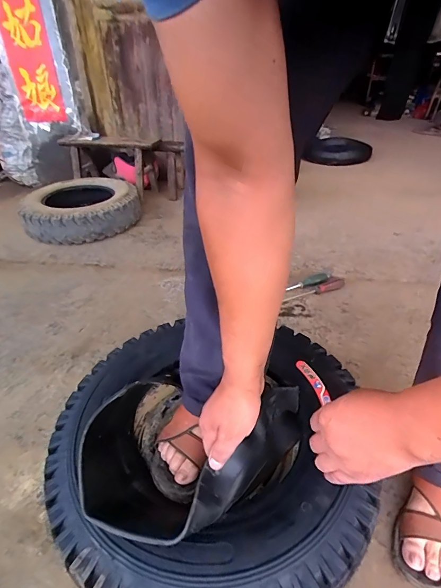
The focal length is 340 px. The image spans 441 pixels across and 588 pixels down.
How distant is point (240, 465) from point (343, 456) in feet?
0.499

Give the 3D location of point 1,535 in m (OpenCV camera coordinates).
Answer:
(-0.366, 0.405, 0.574)

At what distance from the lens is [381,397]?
34.4 cm

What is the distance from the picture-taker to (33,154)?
7.359ft

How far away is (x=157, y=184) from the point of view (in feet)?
6.660

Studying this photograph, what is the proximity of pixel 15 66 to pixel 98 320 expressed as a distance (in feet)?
6.570

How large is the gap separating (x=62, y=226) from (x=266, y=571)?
54.92 inches

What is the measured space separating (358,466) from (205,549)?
224mm

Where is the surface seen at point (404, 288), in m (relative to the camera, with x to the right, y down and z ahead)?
(0.635, -0.017, 1.185)

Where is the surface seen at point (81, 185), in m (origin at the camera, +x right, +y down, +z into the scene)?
(-0.758, -0.594, 1.868)

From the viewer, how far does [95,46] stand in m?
1.954

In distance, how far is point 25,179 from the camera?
2.416 meters

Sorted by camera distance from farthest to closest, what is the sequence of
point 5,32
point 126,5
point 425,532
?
point 5,32
point 126,5
point 425,532

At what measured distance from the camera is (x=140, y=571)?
41.2 centimetres

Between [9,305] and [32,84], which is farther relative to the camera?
[32,84]

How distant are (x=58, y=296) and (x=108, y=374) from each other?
2.253 feet

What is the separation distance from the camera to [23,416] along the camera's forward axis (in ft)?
2.558

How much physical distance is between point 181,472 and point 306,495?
183 millimetres

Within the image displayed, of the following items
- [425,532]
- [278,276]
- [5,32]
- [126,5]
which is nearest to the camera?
[278,276]

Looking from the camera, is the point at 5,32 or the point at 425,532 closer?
the point at 425,532

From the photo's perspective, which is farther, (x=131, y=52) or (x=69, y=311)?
(x=131, y=52)

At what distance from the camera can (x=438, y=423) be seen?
0.928 feet

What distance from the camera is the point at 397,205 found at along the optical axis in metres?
2.341
